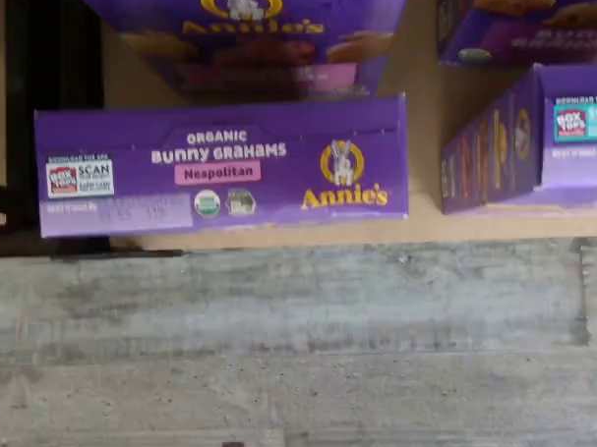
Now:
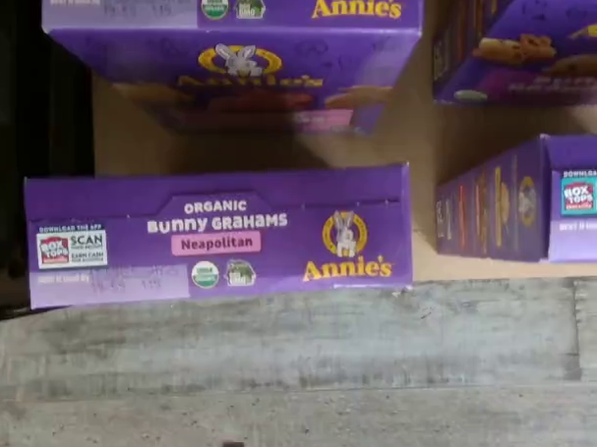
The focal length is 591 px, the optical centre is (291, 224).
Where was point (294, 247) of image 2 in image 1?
[293, 175]
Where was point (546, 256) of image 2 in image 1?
[539, 183]
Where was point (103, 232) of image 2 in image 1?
[110, 162]
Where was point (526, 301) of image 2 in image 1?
[533, 266]
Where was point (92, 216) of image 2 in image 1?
[100, 147]
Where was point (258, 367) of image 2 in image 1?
[267, 332]
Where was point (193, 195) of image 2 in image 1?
[195, 125]
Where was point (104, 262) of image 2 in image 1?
[111, 192]
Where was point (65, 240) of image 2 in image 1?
[73, 169]
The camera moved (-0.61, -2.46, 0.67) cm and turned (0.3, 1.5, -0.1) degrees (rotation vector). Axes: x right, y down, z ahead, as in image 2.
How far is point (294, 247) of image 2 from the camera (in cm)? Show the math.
Match in image 1: (293, 175)
Lens distortion: small
Without the rotation = (293, 175) rotated by (-0.3, -1.5, 0.1) degrees = (278, 178)
Parallax in y = 178 - 247 = -69 px
Pixels from centre = 178 - 224 = -46 px
Depth = (focal length * move down - pixels from centre * move ahead) / parallax = (591 * (-2.46) - (-46) * 0.67) / (-69) = (-1453.86 - (-30.82)) / (-69) = -1423.04 / (-69) = 20.6 cm
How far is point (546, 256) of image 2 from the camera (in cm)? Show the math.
Match in image 1: (539, 183)
Lens distortion: small
Without the rotation = (539, 183) rotated by (-0.3, -1.5, 0.1) degrees = (521, 187)
Parallax in y = 187 - 256 = -69 px
Pixels from centre = 187 - 224 = -37 px
Depth = (focal length * move down - pixels from centre * move ahead) / parallax = (591 * (-2.46) - (-37) * 0.67) / (-69) = (-1453.86 - (-24.79)) / (-69) = -1429.07 / (-69) = 20.7 cm
